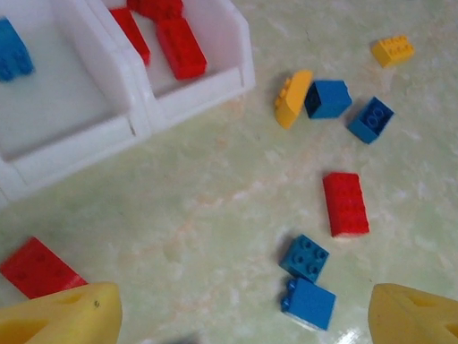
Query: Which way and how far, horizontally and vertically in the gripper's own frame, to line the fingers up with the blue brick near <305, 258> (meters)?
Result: right 0.054; down 0.152
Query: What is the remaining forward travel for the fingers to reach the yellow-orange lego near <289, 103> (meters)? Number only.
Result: 0.283
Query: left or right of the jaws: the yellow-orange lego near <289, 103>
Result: right
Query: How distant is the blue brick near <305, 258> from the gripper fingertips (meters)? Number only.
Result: 0.233
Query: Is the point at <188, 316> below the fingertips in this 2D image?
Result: yes
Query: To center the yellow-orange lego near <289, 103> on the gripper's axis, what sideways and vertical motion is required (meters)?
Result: right 0.044; down 0.047
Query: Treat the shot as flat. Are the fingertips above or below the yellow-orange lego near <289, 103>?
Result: below
